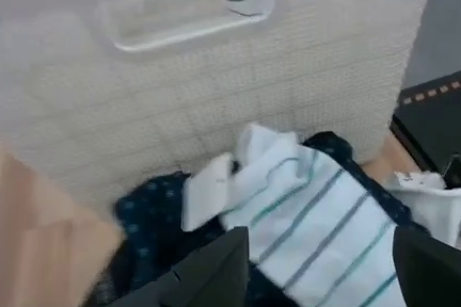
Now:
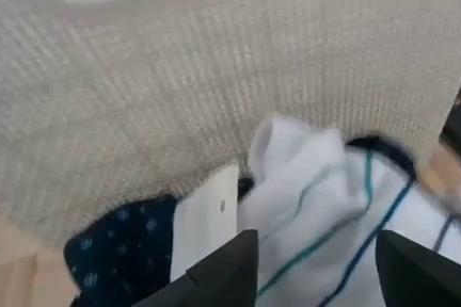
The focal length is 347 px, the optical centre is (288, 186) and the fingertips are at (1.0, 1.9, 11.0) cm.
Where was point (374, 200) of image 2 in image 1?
[314, 180]
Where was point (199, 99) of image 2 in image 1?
[205, 108]
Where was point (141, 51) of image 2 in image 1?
[167, 79]
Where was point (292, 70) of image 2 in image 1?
[270, 87]
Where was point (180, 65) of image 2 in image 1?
[193, 87]
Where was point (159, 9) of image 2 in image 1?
[181, 52]
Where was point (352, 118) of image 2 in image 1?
[315, 118]
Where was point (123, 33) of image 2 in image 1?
[156, 68]
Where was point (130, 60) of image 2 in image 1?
[160, 84]
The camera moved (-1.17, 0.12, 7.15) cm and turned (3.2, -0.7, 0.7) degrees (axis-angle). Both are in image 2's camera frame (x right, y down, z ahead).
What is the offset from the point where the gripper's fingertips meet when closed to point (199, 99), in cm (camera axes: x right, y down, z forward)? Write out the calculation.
Match in image 1: (205, 108)
Lens distortion: small
With the camera's turn undone = (205, 108) rotated by (-3.2, 0.7, -0.7) degrees = (210, 129)
Disparity in y = 129 − 99 = 30 px
Pixels from centre = 129 − 186 = -57 px
Depth = (focal length × move down − pixels from centre × move ahead) ÷ disparity = (347 × 0.12 − (-57) × 7.15) ÷ 30 = (41.64 − (-407.55)) ÷ 30 = 449.19 ÷ 30 = 15.0 cm
Right of the camera = (x − centre x) × depth ÷ focal length = (199 − 288) × 15.0 ÷ 347 = -3.8 cm
Down from the camera = (y − centre y) × depth ÷ focal length = (99 − 186) × 15.0 ÷ 347 = -3.8 cm
From the fingertips = (right, down, depth) − fingertips = (-3.8, -3.8, 15.0) − (1.0, 1.9, 11.0) = (-4.8, -5.7, 4.0) cm
Is that point where the fingertips would close? no
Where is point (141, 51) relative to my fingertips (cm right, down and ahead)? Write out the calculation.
Match in image 1: (167, 79)
Lens distortion: small
With the camera's turn undone = (167, 79) rotated by (-3.2, 0.7, -0.7) degrees = (172, 102)
Disparity in y = 102 − 51 = 51 px
Pixels from centre = 102 − 186 = -84 px
Depth = (focal length × move down − pixels from centre × move ahead) ÷ disparity = (347 × 0.12 − (-84) × 7.15) ÷ 51 = (41.64 − (-600.6)) ÷ 51 = 642.24 ÷ 51 = 12.6 cm
Right of the camera = (x − centre x) × depth ÷ focal length = (141 − 288) × 12.6 ÷ 347 = -5.3 cm
Down from the camera = (y − centre y) × depth ÷ focal length = (51 − 186) × 12.6 ÷ 347 = -4.9 cm
From the fingertips = (right, down, depth) − fingertips = (-5.3, -4.9, 12.6) − (1.0, 1.9, 11.0) = (-6.3, -6.8, 1.6) cm
Is that point where the fingertips would close? no
